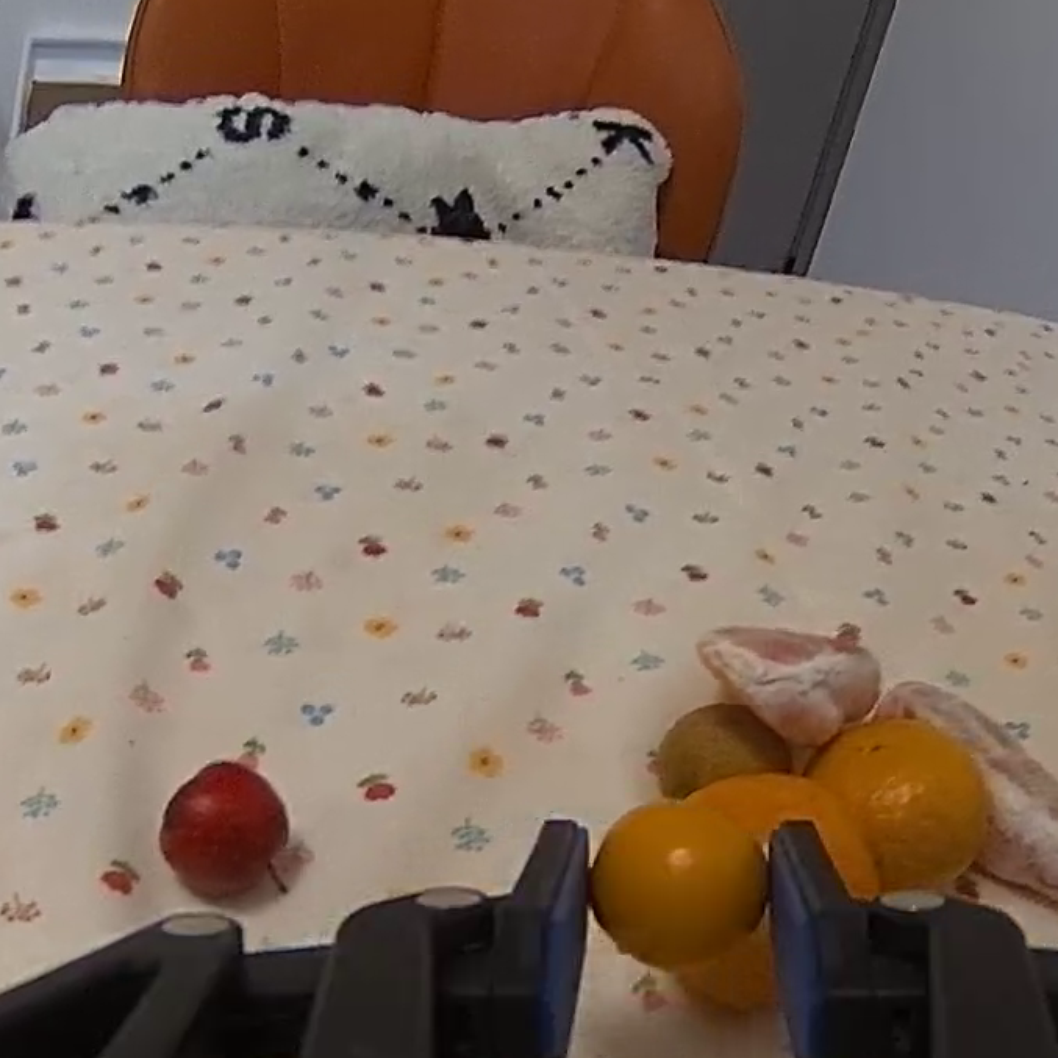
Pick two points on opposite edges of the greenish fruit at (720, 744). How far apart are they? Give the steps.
True size ≈ 2.6 cm
Edge pixels: (654, 762), (772, 731)
Apparent size = √((772 − 654)² + (762 − 731)²) = 122 px
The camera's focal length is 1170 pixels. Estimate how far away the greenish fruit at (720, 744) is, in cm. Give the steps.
Distance from the camera = focal length × true size / apparent size = 1170 × 2.6 / 122 = 24.9 cm
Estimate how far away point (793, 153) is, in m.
1.967
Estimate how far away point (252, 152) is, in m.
0.665
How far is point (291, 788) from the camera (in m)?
0.221
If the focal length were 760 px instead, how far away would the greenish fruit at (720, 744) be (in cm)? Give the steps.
Distance from the camera = focal length × true size / apparent size = 760 × 2.6 / 122 = 16.2 cm
